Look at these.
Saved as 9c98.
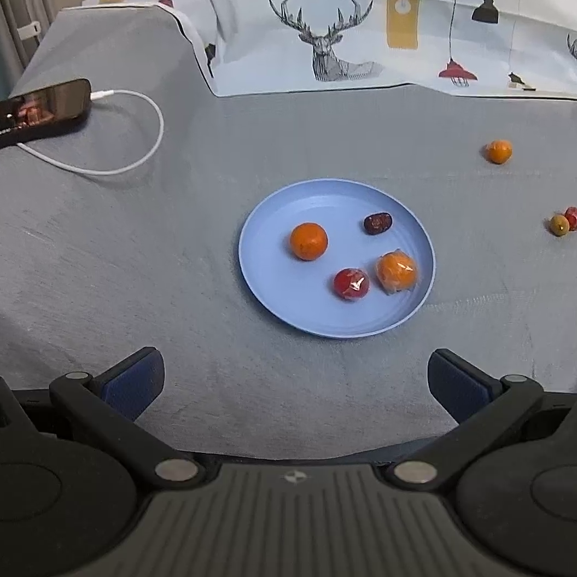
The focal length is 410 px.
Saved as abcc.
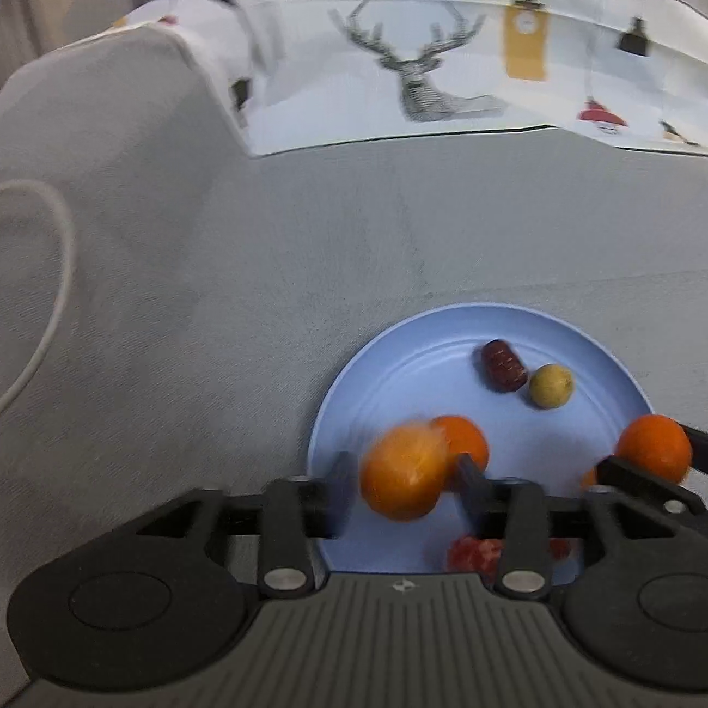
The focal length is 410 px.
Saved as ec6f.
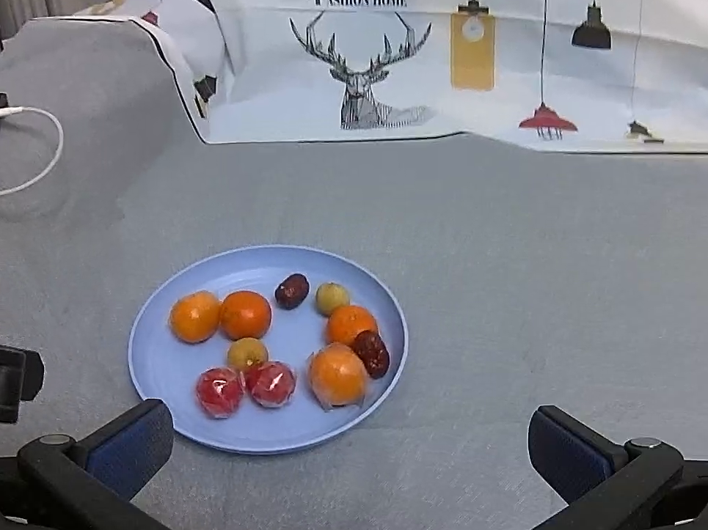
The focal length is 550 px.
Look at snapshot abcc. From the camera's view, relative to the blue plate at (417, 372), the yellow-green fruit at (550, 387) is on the right.
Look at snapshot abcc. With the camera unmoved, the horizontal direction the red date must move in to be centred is left.
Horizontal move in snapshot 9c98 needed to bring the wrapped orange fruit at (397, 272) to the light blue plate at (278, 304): left.
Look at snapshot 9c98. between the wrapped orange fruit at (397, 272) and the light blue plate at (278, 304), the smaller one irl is the wrapped orange fruit.
